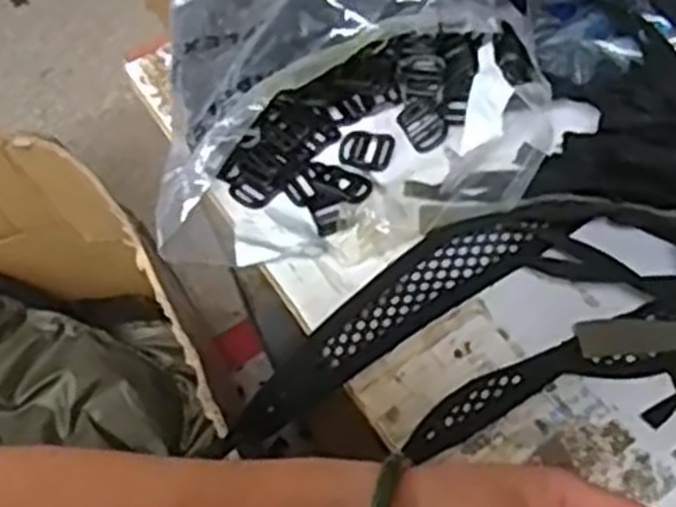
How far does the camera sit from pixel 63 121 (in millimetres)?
1525

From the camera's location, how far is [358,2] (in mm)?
521

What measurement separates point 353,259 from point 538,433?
0.147 metres

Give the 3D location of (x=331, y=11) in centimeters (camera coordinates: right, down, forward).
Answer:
(-0.3, -14.1, 52.3)

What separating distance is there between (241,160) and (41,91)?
1134 mm

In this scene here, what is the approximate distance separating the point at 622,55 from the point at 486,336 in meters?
0.192

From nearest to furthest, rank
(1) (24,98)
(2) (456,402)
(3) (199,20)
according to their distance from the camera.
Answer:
(2) (456,402) < (3) (199,20) < (1) (24,98)

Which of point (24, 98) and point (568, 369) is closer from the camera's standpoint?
point (568, 369)

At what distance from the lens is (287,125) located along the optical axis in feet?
1.952

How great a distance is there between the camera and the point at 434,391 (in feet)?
1.679

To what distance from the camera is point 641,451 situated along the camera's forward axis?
0.480m

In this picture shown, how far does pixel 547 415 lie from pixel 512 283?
84mm

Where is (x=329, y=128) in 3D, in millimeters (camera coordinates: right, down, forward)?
(-5, -83, 597)

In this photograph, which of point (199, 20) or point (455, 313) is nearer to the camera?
point (455, 313)

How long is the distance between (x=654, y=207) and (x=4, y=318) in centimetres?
79.6

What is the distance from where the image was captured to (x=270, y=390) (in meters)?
0.531

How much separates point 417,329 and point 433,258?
1.78 inches

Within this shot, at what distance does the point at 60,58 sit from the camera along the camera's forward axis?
1634mm

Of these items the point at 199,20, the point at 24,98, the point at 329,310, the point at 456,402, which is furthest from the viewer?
the point at 24,98

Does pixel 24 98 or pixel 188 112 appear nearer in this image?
pixel 188 112

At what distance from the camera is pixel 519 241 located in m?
0.545

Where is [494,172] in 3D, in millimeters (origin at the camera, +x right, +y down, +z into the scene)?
(98, -50, 557)

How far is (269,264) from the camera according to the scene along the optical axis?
1.815ft
